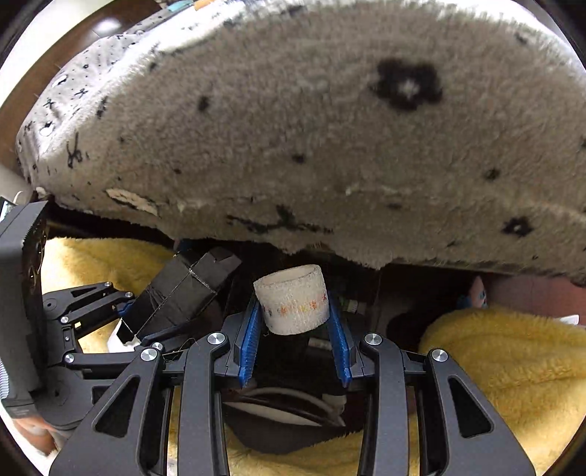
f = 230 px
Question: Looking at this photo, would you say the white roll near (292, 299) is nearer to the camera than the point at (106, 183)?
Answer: Yep.

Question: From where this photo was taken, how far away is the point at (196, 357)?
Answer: It's roughly 6.4 cm from the lens.

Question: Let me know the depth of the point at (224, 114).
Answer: Looks like 10.2 cm.

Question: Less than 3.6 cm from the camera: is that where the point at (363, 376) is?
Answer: Nope.

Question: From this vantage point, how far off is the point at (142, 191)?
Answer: Roughly 19.5 cm.

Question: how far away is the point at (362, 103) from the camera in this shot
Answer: I'd say 8.0 cm.

